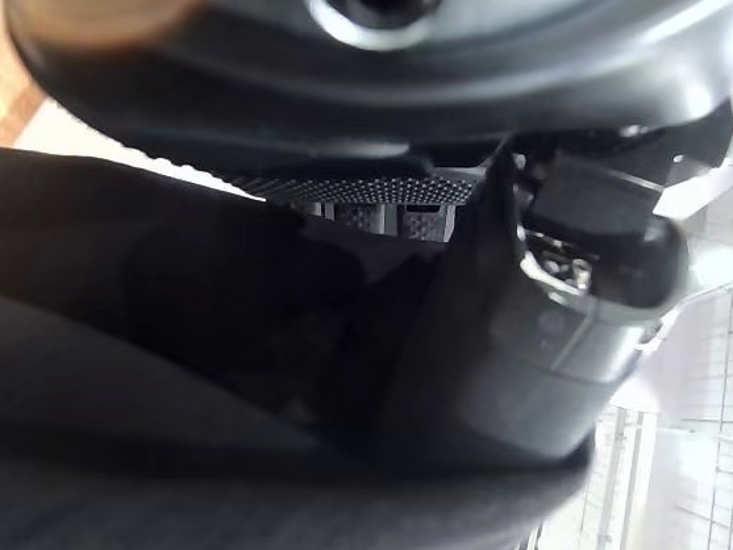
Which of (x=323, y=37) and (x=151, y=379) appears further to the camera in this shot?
(x=151, y=379)

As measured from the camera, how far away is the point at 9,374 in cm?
7.1

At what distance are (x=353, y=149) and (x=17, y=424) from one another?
68 mm

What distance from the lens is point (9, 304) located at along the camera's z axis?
85mm

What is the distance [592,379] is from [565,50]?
5.0 cm

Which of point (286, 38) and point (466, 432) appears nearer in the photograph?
point (286, 38)

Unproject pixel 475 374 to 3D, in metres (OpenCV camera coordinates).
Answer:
(0.019, 0.017, 0.068)

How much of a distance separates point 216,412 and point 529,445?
5.7cm

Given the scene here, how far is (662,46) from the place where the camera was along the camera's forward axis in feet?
0.15

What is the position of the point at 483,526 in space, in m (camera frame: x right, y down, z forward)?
(0.021, 0.046, 0.071)

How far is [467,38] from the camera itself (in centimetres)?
4.9

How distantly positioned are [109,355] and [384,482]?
56 millimetres

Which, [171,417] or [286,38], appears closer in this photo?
[286,38]

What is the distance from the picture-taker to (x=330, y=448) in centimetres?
7.4

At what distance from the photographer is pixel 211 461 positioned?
6.8 cm

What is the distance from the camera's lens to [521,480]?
0.07 meters

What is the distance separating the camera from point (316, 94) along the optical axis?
0.180 ft
